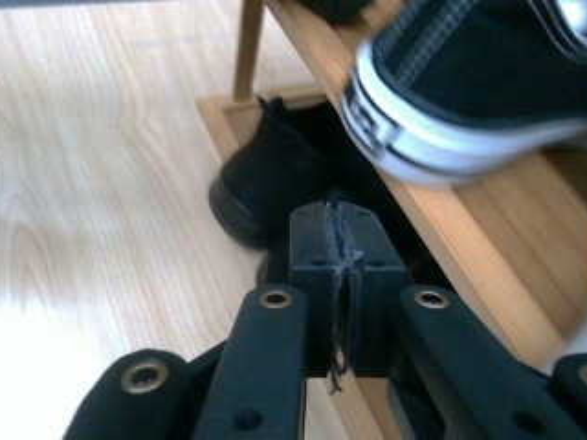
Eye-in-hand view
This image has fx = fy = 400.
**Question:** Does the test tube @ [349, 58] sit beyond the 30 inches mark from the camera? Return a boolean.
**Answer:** Test tube not visible

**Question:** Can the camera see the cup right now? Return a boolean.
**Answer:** False

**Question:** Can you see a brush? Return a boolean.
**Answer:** False

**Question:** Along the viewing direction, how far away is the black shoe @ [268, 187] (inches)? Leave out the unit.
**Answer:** 11.1

